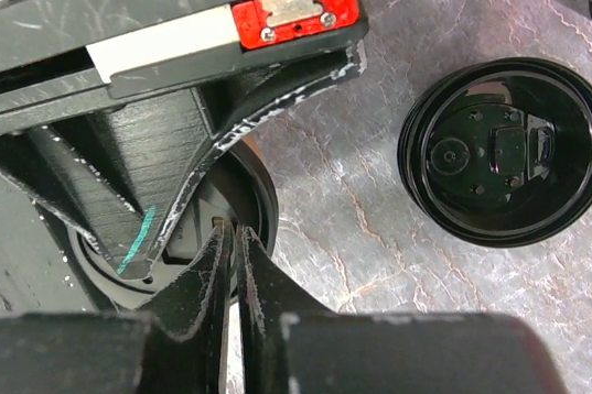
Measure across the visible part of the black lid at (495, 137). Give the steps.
True size ≈ 8.9 cm
Endpoints: (495, 62), (495, 247)
Size in pixels = 247 - 62 = 185 px
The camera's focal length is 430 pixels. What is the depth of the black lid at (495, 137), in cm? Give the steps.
Distance = focal length · true size / size in pixels = 430 · 8.9 / 185 = 20.7 cm
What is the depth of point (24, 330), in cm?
3.4
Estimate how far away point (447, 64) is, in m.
0.23
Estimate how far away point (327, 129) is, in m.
0.25
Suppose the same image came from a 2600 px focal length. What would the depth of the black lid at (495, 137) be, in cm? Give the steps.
Distance = focal length · true size / size in pixels = 2600 · 8.9 / 185 = 125.1 cm
